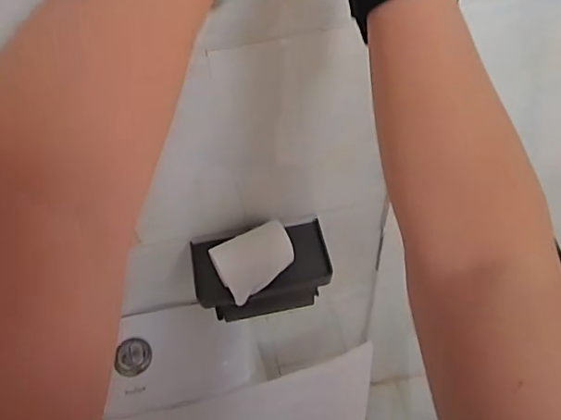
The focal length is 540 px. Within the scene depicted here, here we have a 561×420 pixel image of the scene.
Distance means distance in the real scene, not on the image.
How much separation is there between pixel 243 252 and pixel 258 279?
0.040m

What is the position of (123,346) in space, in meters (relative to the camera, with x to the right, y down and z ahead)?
(-0.236, 0.206, 0.806)

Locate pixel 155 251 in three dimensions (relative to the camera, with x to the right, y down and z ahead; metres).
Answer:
(-0.168, 0.055, 0.718)

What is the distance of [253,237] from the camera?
680 millimetres

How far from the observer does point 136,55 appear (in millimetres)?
236

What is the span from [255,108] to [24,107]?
449mm

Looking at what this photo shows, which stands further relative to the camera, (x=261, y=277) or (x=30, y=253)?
(x=261, y=277)

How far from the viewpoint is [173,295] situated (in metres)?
0.742

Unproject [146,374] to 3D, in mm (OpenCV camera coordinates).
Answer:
(-204, 250, 816)

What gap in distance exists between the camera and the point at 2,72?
0.216 metres

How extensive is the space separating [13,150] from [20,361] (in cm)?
7.8

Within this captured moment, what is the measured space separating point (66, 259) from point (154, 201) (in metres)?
0.483

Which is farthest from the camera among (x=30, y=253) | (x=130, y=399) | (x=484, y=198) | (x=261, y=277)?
(x=130, y=399)

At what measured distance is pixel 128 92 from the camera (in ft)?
0.768

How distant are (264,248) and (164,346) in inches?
10.80

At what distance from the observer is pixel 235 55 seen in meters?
0.614

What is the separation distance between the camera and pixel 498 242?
0.296 m

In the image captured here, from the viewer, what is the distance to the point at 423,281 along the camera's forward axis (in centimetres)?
32.1

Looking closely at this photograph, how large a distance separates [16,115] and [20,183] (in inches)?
1.14

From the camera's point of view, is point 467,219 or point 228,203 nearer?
point 467,219

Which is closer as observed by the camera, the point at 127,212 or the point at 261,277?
the point at 127,212

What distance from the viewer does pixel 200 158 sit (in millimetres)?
674

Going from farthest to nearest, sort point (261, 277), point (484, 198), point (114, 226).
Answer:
point (261, 277)
point (484, 198)
point (114, 226)
